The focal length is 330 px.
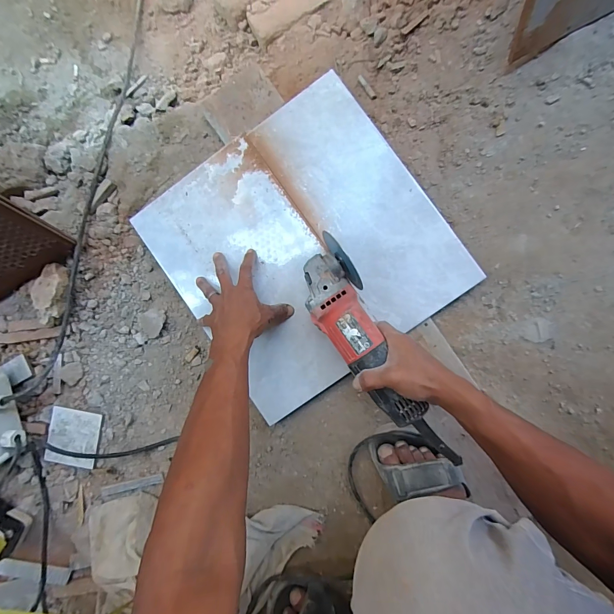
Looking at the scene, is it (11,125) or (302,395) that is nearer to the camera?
(302,395)

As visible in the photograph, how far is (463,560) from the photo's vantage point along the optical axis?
0.162 metres

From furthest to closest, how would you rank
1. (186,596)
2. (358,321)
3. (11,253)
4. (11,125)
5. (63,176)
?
(11,125) > (63,176) > (11,253) > (358,321) > (186,596)

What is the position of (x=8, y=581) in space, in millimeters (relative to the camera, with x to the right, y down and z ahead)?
(-484, 445, 540)

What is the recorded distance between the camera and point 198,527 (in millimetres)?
238

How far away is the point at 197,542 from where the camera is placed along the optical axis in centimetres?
23.3

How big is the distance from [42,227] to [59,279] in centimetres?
8.1

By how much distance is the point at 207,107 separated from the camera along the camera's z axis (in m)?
0.551

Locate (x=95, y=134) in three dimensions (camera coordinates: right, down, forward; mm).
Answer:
(-439, -360, 692)

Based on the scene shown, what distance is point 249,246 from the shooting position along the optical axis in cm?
51.5

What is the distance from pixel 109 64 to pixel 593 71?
35.26 inches

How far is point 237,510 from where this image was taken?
27.2cm

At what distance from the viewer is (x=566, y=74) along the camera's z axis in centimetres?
51.3

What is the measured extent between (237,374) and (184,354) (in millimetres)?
236

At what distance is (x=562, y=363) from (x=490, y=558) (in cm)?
46.4

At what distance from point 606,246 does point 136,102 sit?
0.876 m

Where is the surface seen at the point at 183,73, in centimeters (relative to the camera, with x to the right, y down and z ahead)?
(-25.4, -48.1, 68.5)

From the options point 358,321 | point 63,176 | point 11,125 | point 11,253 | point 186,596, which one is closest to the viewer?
point 186,596

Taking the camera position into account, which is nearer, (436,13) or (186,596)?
(186,596)

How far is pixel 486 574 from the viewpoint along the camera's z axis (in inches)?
6.11

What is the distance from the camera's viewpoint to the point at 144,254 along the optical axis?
55.9 cm

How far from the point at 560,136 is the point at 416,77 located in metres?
0.240
